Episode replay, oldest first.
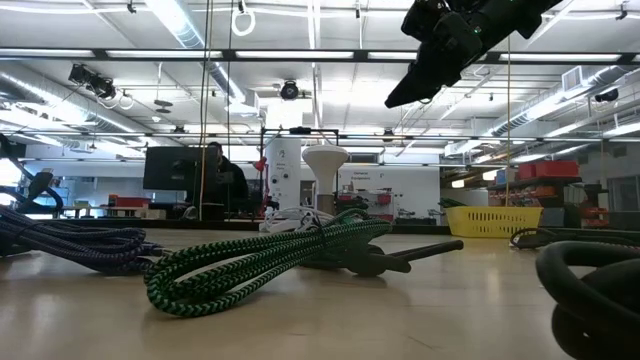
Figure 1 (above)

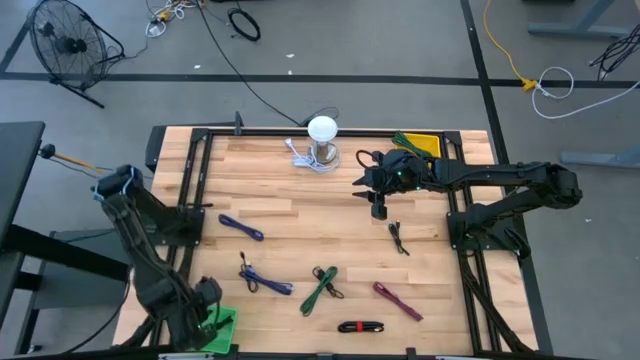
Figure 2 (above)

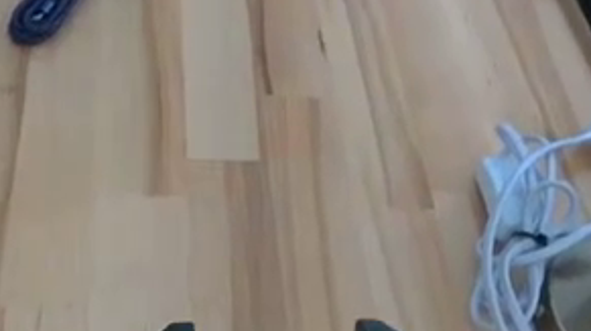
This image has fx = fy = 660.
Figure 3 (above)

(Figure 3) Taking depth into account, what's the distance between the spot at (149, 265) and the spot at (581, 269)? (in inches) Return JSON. {"result_in": 8.7}
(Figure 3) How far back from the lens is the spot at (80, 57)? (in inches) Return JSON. {"result_in": 15.7}
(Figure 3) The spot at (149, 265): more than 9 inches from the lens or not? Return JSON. {"result": true}
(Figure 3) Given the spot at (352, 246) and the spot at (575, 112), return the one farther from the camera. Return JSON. {"result": "spot at (575, 112)"}
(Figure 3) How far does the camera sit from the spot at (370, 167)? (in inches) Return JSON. {"result_in": 15.3}
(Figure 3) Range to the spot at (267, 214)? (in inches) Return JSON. {"result_in": 14.0}
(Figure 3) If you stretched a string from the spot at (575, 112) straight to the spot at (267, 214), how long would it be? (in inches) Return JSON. {"result_in": 8.8}
